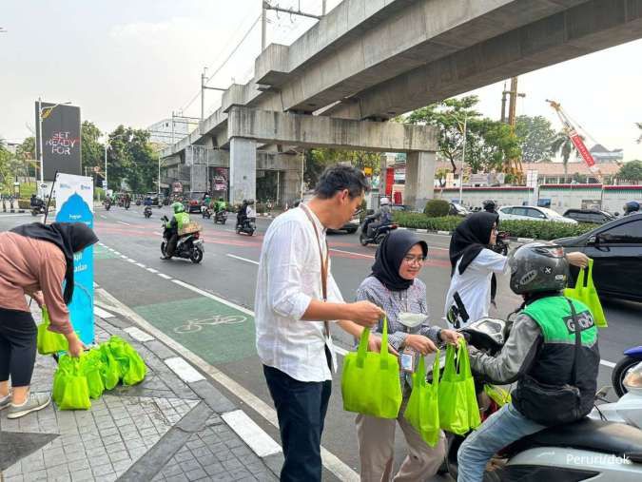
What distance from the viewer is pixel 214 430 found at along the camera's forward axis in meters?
3.47

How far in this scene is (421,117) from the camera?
39.4 m

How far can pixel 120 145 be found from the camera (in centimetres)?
6812

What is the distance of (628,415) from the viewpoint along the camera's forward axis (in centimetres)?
253

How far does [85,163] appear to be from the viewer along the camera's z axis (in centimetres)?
6431

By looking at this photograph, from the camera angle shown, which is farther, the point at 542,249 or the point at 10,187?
the point at 10,187

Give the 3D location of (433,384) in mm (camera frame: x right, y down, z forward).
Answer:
(542, 694, 2260)

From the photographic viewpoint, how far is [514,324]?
2125 mm

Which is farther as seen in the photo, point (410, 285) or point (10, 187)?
point (10, 187)

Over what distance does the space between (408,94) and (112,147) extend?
58.9 metres

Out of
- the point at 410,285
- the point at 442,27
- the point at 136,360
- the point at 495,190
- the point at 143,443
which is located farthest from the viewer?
the point at 495,190

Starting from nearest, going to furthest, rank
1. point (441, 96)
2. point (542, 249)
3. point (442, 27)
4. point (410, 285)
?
point (542, 249) < point (410, 285) < point (442, 27) < point (441, 96)

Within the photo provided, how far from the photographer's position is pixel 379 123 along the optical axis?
27266 mm

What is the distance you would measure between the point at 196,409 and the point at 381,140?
83.2 feet

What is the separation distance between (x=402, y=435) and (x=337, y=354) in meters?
1.75

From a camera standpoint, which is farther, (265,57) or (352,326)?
(265,57)

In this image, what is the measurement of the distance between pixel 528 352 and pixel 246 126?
25.6 metres

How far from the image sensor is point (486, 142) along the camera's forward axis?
133 ft

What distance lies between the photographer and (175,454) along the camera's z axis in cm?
313

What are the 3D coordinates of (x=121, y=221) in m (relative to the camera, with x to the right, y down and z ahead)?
(-10.87, -1.03, 25.44)

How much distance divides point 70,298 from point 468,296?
3180 millimetres

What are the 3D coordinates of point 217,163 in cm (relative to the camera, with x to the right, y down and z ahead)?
(-1069, -794, 4819)

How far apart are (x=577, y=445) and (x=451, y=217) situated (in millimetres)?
22402
